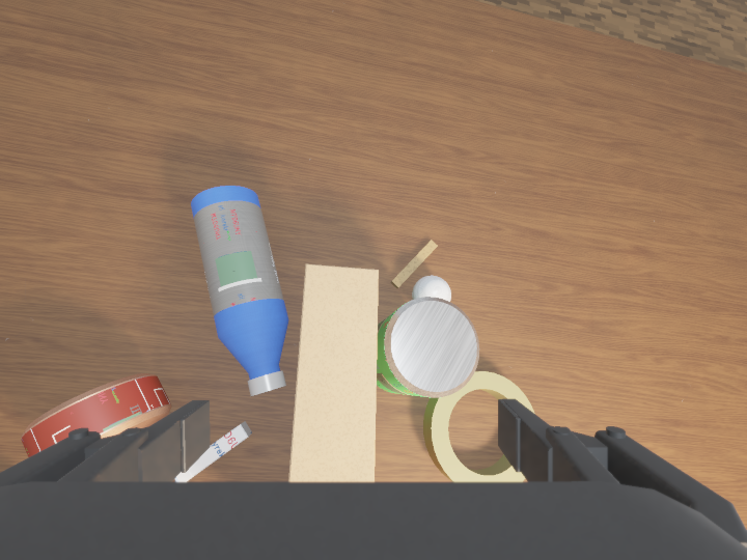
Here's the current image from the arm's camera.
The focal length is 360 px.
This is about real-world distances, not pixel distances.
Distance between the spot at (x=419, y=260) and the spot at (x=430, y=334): 14.3 centimeters
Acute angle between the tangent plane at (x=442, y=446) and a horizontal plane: 0 deg
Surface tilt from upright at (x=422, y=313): 90 deg
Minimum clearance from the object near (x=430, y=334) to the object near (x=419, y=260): 3.3 centimeters
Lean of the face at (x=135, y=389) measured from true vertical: 34 deg
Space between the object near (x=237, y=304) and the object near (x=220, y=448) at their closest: 2.3 centimeters
